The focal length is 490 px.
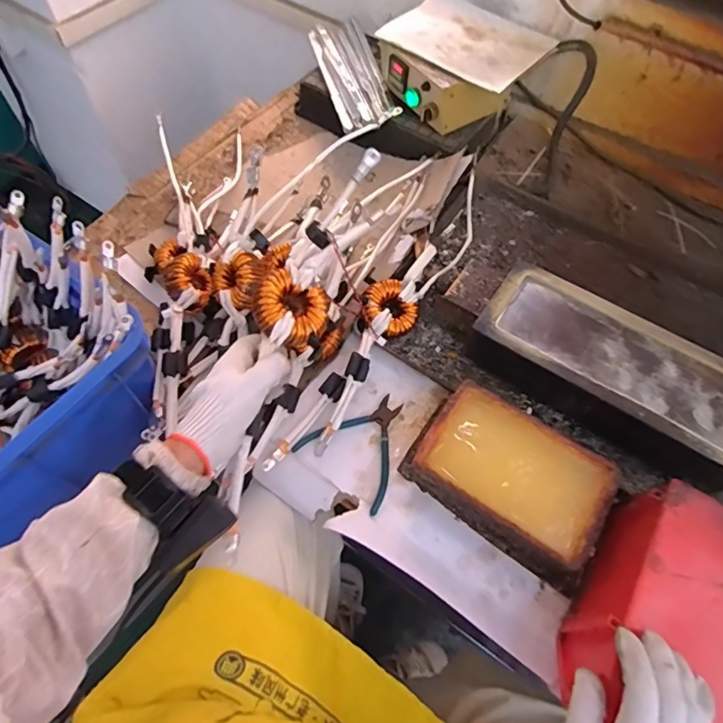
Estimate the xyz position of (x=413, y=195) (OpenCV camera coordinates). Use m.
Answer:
(0.086, -0.278, 0.824)

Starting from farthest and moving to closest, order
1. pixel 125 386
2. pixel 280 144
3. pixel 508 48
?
pixel 280 144 > pixel 508 48 > pixel 125 386

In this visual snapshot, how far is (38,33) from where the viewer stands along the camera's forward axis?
1.174 m

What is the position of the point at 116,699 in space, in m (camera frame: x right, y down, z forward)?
(-0.236, 0.325, 0.474)

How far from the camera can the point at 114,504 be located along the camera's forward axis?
1.256 ft

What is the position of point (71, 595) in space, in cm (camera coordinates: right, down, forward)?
(-20.6, 16.6, 35.0)

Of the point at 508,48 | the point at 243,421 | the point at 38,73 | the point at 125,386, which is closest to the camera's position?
the point at 243,421

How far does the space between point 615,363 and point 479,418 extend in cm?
18.4

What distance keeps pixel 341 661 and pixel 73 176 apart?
1.704 meters

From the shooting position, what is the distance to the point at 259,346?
1.636 ft

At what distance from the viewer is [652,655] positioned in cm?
39.5

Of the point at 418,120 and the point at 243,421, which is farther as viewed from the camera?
the point at 418,120

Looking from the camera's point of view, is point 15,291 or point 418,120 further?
point 418,120

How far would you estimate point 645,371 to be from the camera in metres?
0.590

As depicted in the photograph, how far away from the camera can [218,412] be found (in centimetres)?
43.5

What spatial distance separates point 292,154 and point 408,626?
1.134 m

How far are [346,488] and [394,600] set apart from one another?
83.5cm

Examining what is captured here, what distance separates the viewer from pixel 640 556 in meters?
0.463

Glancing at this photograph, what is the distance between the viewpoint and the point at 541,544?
50.4 centimetres

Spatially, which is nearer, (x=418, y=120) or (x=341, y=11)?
(x=418, y=120)

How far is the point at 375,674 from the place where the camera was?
55.8 centimetres

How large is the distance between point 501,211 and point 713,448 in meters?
0.483

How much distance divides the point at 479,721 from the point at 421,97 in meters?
0.931
